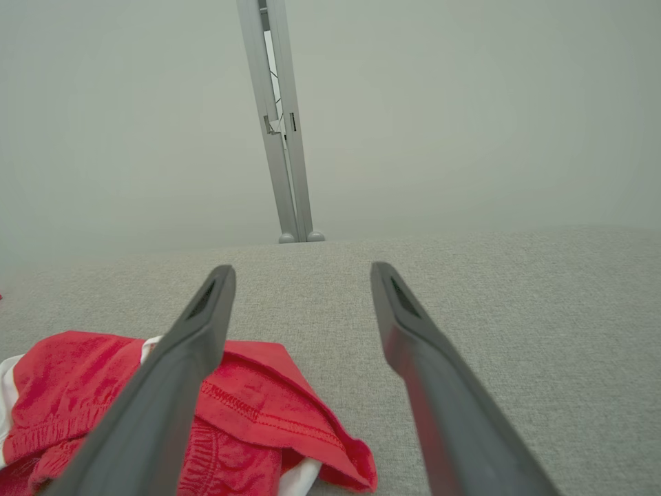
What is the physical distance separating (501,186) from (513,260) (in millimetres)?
362

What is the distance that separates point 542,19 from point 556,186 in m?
0.293

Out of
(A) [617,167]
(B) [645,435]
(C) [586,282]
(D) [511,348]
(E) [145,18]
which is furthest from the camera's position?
(A) [617,167]

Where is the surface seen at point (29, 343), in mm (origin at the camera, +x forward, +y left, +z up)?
(321, 317, -102)

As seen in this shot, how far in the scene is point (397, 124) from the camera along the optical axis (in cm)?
65.4

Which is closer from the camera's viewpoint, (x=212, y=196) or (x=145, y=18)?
(x=145, y=18)

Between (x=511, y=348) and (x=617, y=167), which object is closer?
(x=511, y=348)

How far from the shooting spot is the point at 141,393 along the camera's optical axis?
0.204ft

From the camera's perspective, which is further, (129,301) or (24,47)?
(24,47)

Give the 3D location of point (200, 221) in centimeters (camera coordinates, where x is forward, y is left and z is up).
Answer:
(78.1, 30.9, 6.3)

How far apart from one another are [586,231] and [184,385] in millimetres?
510

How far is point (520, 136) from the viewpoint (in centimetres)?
65.3

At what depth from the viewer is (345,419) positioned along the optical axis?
23.4cm

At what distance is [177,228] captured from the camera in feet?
2.606

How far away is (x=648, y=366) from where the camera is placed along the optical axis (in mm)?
259

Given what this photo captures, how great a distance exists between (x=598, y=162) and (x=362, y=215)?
0.438m

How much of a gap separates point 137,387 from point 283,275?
0.330 metres

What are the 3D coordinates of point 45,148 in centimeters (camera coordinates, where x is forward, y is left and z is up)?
(71.1, 66.2, 23.3)

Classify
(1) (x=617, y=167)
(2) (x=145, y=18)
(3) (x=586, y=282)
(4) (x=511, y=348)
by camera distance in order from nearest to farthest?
(4) (x=511, y=348) → (3) (x=586, y=282) → (2) (x=145, y=18) → (1) (x=617, y=167)

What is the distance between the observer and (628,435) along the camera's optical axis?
0.216 metres

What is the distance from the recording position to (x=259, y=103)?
0.648m

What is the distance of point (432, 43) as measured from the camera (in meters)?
0.588

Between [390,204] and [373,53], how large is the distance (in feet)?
0.937
